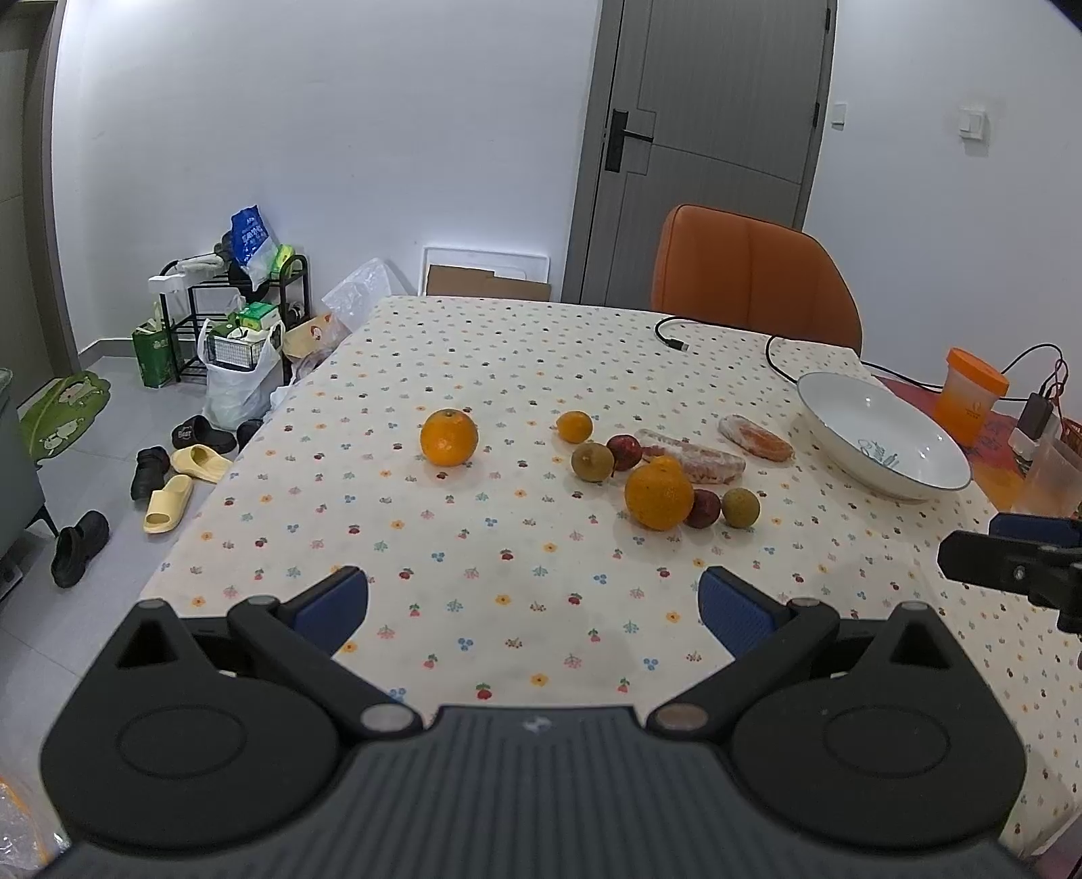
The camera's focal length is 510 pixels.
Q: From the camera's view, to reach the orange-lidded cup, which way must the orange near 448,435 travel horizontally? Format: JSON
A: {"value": "right"}
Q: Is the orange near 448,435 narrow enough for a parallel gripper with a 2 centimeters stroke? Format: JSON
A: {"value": false}
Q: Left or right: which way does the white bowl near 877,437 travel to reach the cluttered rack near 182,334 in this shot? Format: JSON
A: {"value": "left"}
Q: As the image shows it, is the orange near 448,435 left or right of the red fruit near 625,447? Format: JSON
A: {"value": "left"}
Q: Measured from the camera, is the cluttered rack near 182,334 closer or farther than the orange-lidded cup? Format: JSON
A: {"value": "farther"}
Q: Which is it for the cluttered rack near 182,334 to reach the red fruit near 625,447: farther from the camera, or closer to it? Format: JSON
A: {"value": "closer"}
